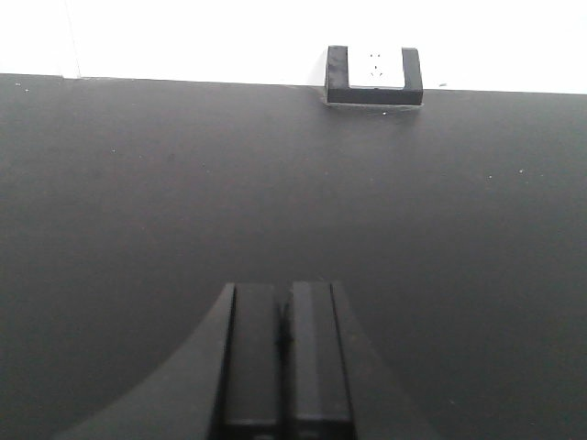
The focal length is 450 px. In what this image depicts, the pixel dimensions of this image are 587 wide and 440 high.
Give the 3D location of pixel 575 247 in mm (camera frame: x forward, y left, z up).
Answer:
(389, -250, -40)

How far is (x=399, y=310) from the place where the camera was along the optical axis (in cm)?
31.7

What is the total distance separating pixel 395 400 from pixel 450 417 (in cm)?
19.9

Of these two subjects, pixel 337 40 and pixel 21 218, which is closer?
pixel 21 218

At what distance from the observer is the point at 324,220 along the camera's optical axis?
42.0 cm

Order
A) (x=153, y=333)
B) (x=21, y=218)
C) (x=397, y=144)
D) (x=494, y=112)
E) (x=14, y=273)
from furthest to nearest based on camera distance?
(x=494, y=112), (x=397, y=144), (x=21, y=218), (x=14, y=273), (x=153, y=333)

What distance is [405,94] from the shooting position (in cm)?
70.1

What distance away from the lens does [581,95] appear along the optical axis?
0.778 metres

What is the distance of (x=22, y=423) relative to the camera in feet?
0.774

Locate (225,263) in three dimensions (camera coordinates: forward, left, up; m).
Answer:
(0.360, 0.046, -0.051)

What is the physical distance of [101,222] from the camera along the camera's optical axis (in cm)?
40.8

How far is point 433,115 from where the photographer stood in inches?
26.58

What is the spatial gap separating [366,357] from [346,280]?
0.260 meters

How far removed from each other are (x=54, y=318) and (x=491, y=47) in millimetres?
741

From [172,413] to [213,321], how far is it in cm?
3.0

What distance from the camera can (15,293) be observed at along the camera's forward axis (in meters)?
0.323

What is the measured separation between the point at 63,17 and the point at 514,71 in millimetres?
748

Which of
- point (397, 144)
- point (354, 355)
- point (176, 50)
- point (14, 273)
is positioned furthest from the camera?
point (176, 50)

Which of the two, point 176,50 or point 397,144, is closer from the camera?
point 397,144

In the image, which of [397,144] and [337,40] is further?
[337,40]

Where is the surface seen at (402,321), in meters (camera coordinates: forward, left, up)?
(0.307, -0.081, -0.082)

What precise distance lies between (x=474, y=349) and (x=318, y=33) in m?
0.590

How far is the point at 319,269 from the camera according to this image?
1.165 ft
